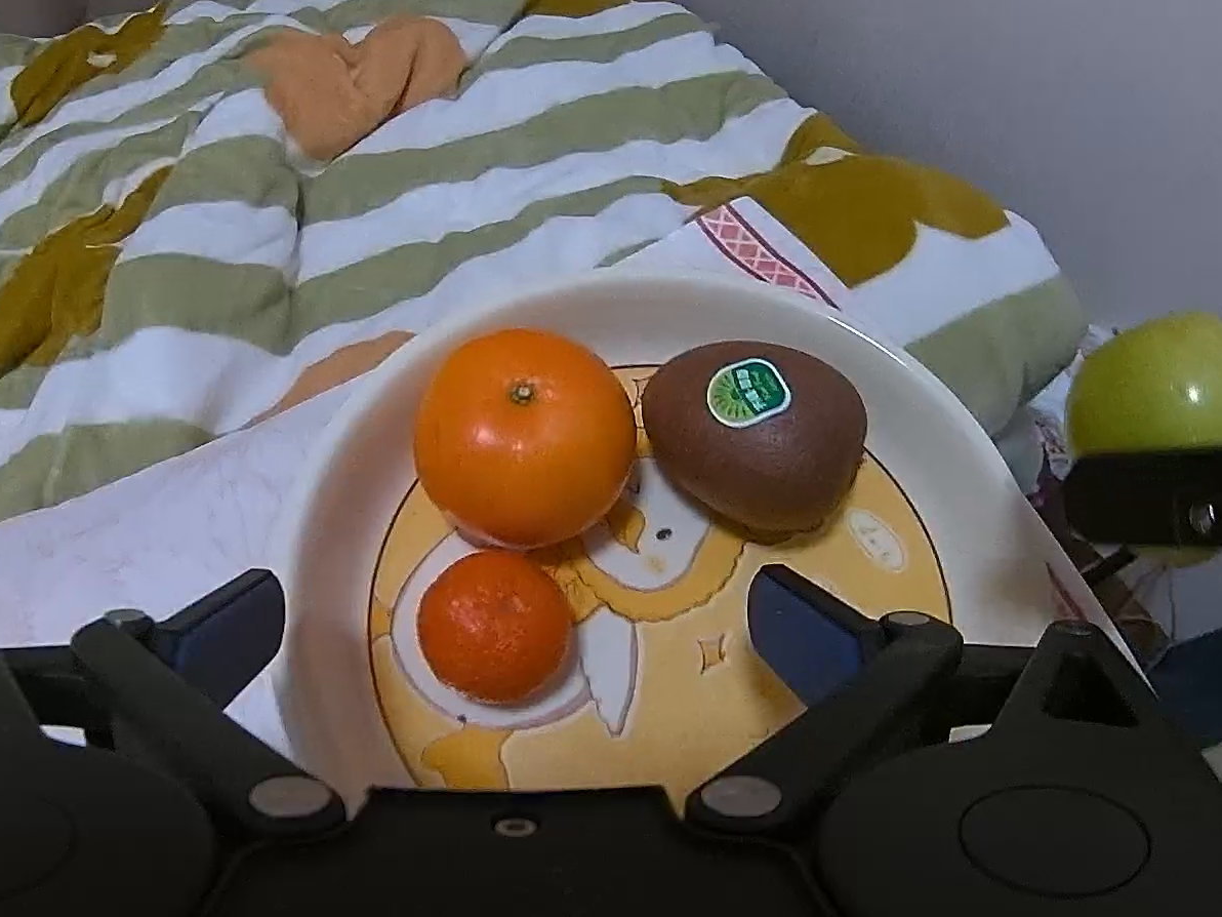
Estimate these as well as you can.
If the rule is 'grab the green apple unless it is farther from the camera than the small mandarin at (497, 626)', should the green apple be grabbed? Answer: Yes.
If a card slides sideways across the lens and the small mandarin at (497, 626) is still visible after the green apple is hidden, which side did the card come from, left or right? Answer: Right.
First claim: the brown kiwi is closer to the camera than the green apple. Second claim: the green apple is closer to the camera than the brown kiwi. Which should be rejected, the first claim or the second claim? Answer: The first claim.
When pixel columns are numbered from the right, which object has the smaller column index, the brown kiwi or the green apple? Answer: The green apple.
Split the photo with one vertical cut so the small mandarin at (497, 626) and the brown kiwi land in different parts: is the small mandarin at (497, 626) in the right or left part? Answer: Left.
Trimming the picture strip by strip from its bottom, does the small mandarin at (497, 626) survive longer than the brown kiwi? Answer: No.
